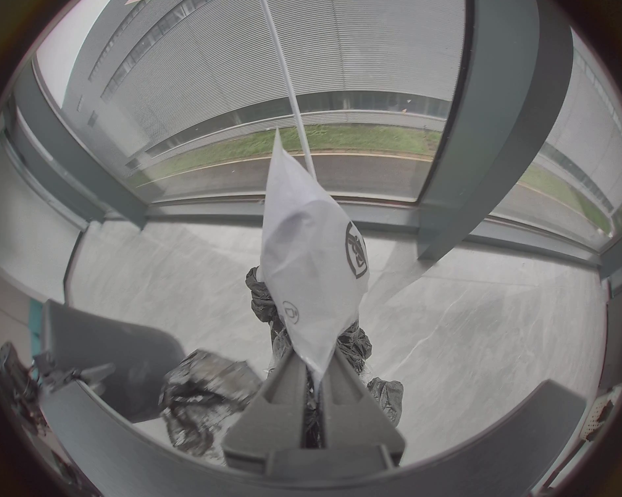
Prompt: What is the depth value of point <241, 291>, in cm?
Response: 46.4 centimetres.

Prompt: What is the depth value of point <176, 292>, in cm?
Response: 50.8 centimetres.

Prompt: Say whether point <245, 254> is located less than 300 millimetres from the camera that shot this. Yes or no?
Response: No.

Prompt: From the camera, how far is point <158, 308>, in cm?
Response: 49.8 centimetres.

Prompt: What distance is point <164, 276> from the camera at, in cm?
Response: 54.9 centimetres.

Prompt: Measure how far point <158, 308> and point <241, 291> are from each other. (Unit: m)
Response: 0.408 metres.

